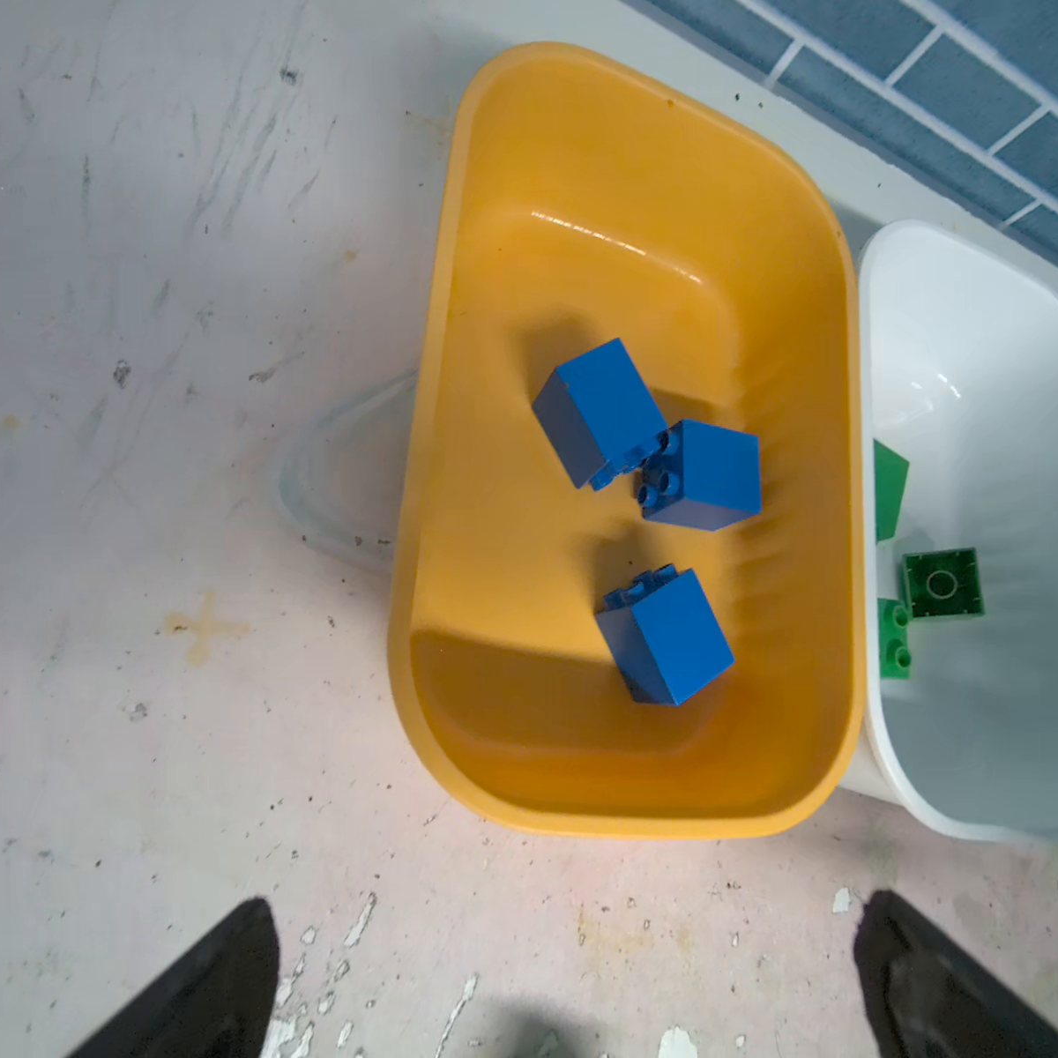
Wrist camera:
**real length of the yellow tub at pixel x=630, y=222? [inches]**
9.6

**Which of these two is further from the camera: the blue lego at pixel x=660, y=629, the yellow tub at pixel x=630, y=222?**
yellow tub

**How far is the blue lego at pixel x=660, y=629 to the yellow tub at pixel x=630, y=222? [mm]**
173

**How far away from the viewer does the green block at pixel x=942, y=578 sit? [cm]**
29.9

